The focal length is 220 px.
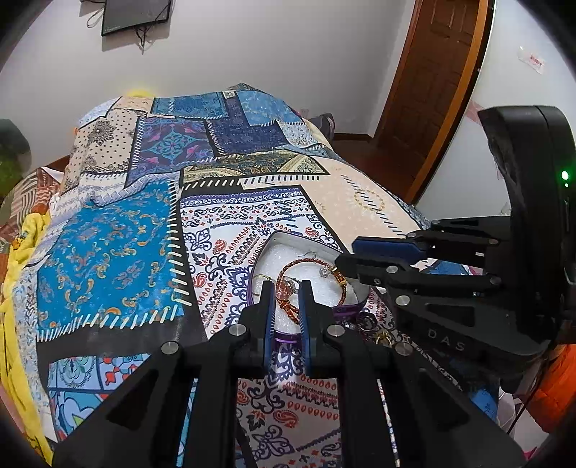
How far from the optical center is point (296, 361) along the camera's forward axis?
14.6cm

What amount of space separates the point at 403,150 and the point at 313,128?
4.781 ft

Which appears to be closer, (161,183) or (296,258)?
(296,258)

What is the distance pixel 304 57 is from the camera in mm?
1210

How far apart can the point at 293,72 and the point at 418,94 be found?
1074 mm

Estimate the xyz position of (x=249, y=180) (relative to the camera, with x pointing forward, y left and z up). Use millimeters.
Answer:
(301, 55, 72)

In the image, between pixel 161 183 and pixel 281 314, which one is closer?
pixel 281 314

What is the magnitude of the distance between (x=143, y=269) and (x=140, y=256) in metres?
0.02

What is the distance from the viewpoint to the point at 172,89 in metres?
1.00

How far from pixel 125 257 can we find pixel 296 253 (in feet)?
0.59

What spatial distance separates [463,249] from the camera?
0.11 meters

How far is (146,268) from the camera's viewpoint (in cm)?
18.4

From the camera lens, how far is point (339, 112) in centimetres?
173.8

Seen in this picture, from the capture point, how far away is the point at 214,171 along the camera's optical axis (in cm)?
30.0

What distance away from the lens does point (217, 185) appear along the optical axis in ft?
0.90

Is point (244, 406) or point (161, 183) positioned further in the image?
point (161, 183)

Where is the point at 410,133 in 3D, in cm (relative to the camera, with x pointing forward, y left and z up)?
(158.6, -106.3, 86.8)

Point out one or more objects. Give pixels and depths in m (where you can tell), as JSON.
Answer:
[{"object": "pink-stone ring", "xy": [284, 287]}, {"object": "red braided bracelet", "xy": [288, 269]}, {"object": "wooden door", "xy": [432, 86], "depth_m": 1.216}, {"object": "heart-shaped purple box", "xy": [360, 292], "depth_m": 0.171}]
